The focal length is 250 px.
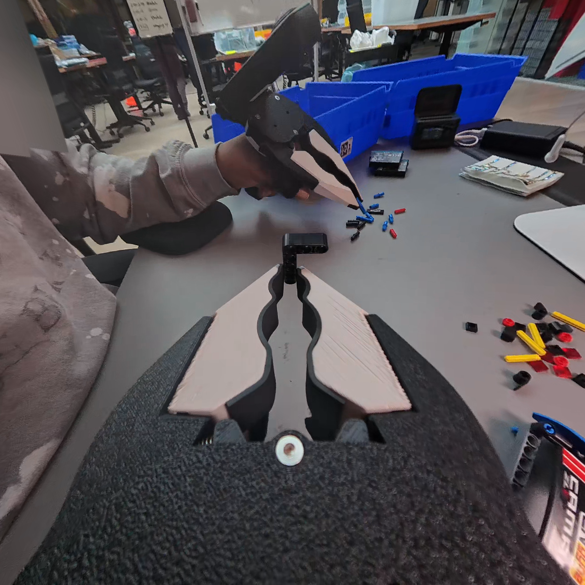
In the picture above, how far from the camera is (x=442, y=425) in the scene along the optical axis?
60 millimetres

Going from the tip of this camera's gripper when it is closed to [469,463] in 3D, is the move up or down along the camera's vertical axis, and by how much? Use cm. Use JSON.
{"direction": "down", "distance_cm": 5.2}

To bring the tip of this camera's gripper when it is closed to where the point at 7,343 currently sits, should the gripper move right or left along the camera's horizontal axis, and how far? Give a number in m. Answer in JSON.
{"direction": "left", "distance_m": 0.207}

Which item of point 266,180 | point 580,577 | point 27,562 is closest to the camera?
point 580,577

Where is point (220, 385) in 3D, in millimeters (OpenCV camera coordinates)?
(-20, 26, 69)

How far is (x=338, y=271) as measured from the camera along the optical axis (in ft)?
0.93

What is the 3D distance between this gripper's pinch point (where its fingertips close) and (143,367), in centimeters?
17.4

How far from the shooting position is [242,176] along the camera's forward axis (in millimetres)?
329

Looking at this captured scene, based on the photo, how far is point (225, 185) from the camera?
348 millimetres

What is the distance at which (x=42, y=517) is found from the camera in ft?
0.52

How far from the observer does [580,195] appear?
0.33 m

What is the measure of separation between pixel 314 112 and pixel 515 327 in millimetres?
616

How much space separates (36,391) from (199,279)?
0.544ft

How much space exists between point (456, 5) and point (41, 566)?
7122 mm

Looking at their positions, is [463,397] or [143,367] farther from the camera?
[143,367]

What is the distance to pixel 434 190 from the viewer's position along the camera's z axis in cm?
37.8

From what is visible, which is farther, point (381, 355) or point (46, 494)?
point (46, 494)

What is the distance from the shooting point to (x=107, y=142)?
344.2 cm

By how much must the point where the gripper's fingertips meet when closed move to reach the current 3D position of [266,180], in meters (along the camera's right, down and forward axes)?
(-0.034, -0.129, 0.163)

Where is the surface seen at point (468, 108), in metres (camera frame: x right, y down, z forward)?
(0.381, -0.398, 0.531)

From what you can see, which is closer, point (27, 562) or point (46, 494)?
point (27, 562)

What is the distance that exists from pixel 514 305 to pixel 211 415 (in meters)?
0.28

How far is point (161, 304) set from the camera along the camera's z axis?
27.6 cm

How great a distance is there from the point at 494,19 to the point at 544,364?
6345 mm

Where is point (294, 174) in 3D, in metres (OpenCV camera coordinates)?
(0.002, -0.128, 0.266)

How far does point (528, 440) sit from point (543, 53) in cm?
573.5

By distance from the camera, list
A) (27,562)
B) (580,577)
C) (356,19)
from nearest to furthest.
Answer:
1. (580,577)
2. (27,562)
3. (356,19)
